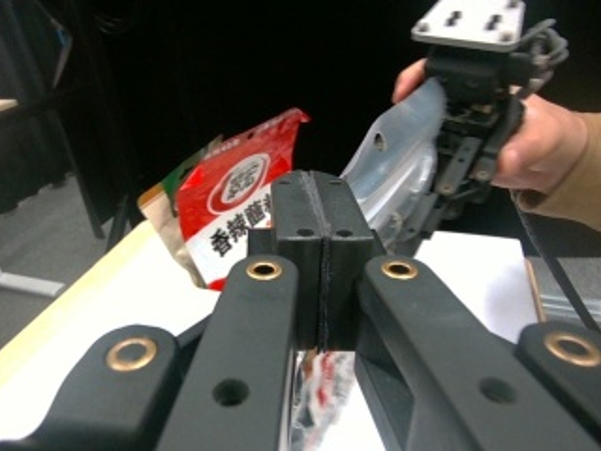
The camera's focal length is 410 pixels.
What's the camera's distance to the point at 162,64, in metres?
Approximately 1.224 m
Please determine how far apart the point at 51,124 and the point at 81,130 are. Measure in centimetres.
Approximately 126.6 cm
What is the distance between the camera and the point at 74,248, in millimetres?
Approximately 1858 mm
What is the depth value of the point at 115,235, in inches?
Approximately 60.7 in
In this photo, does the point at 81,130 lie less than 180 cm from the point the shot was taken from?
Yes
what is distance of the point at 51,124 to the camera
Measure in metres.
Approximately 2.353 m
